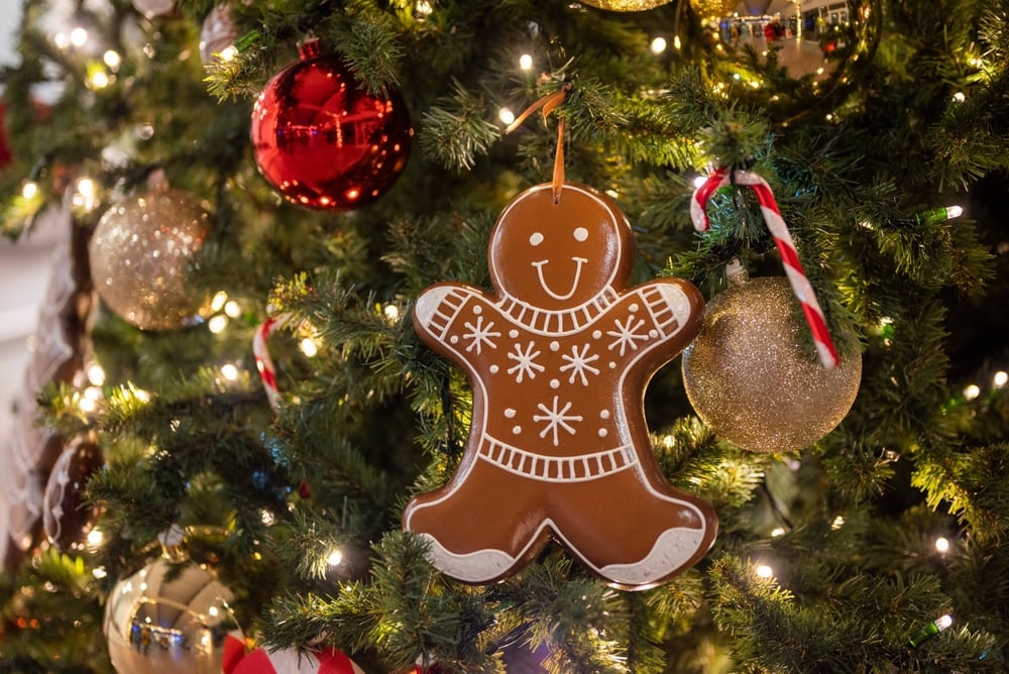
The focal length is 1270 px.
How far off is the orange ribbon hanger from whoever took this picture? about 0.609 m
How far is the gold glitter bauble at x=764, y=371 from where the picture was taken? about 0.585 m
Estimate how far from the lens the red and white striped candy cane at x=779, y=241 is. about 0.559 m
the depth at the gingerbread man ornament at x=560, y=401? about 0.584 m
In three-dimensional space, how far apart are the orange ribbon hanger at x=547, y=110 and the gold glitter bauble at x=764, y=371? about 0.161 m
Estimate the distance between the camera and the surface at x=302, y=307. about 0.645 m
